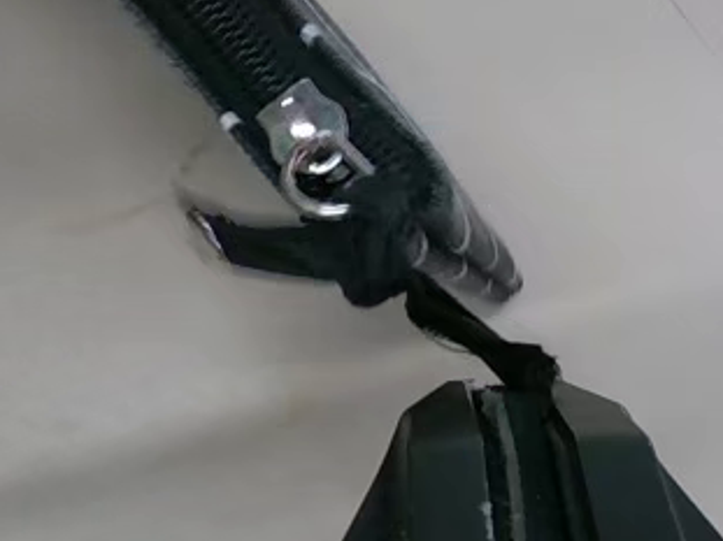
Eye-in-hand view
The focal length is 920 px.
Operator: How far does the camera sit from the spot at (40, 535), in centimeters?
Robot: 18.7 centimeters
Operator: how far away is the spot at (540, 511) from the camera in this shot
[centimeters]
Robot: 6.8 centimeters
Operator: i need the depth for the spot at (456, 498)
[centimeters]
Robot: 6.9 centimeters
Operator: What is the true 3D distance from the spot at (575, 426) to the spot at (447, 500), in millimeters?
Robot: 14 millimeters
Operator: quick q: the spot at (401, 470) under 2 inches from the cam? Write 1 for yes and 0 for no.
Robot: 0
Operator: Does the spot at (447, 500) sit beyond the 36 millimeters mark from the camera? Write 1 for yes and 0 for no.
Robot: 1
